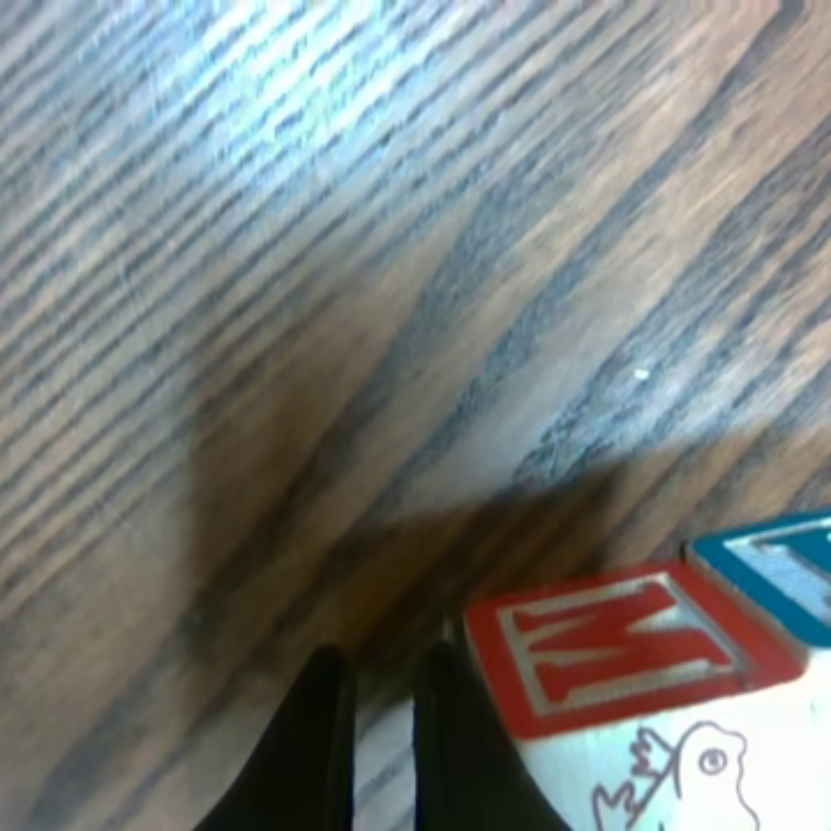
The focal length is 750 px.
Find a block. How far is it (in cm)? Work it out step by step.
Location: (654, 707)
Opposite edges: (510, 732), (795, 688)
Size in pixels = sqrt((795 - 510)^2 + (732 - 688)^2) = 288 px
Real size: about 2.7 cm
Distance = focal length * real size / size in pixels = 750 * 2.7 / 288 = 7.0 cm
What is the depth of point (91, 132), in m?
0.09
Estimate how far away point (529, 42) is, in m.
0.09
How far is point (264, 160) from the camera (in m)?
0.09
